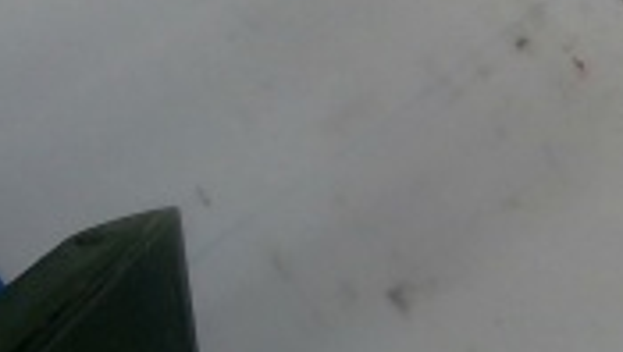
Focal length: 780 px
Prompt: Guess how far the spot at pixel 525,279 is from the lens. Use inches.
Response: The camera is 7.9 inches from the spot at pixel 525,279.

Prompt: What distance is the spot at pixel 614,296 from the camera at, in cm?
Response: Maybe 19.7 centimeters.

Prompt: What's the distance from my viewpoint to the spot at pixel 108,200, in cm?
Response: It's roughly 21.3 centimeters from the lens.

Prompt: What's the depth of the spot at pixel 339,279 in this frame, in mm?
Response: The camera is 206 millimeters from the spot at pixel 339,279.

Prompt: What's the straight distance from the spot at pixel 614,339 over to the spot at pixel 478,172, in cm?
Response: That's roughly 5.8 centimeters.

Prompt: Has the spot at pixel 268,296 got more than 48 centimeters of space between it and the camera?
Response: No.

